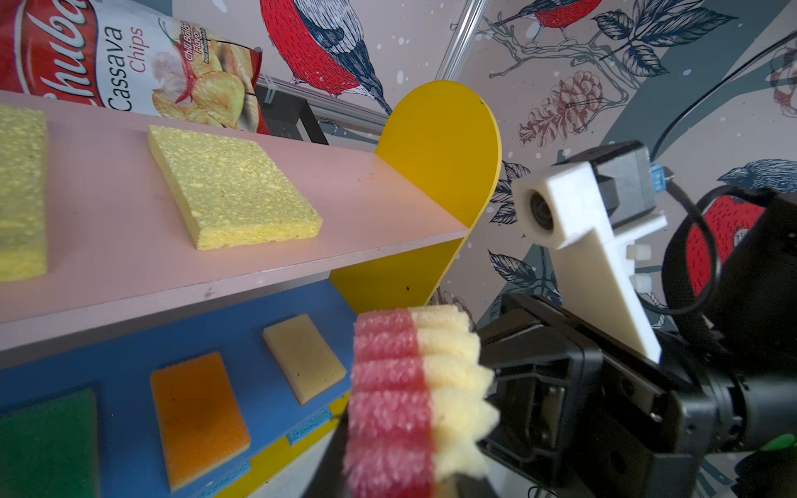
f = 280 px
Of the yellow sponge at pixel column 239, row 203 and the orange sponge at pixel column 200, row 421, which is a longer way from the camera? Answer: The orange sponge.
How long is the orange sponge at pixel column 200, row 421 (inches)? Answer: 4.6 inches.
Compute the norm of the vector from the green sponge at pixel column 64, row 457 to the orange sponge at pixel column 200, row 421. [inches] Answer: 3.8 inches.
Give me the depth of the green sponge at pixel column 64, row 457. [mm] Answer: 240 millimetres.
